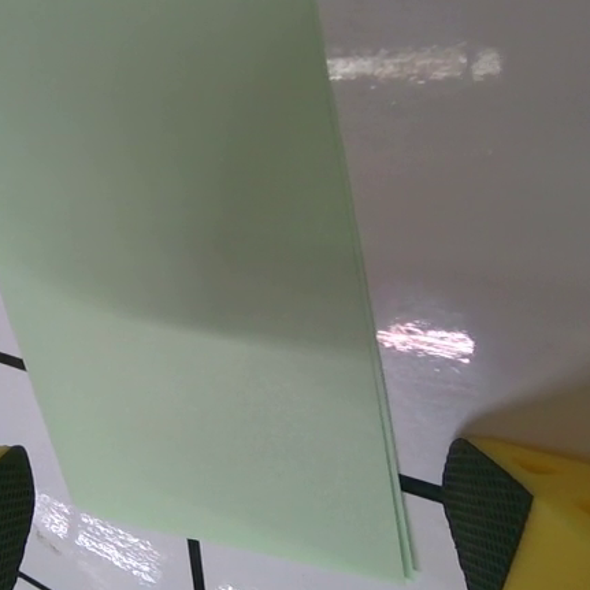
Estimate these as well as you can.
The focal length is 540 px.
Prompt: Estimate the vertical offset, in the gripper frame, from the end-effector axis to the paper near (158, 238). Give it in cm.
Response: 3.0cm up

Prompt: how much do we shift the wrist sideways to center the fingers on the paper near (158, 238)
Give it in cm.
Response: 1.6cm to the left

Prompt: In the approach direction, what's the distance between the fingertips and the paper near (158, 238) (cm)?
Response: Around 3.2cm

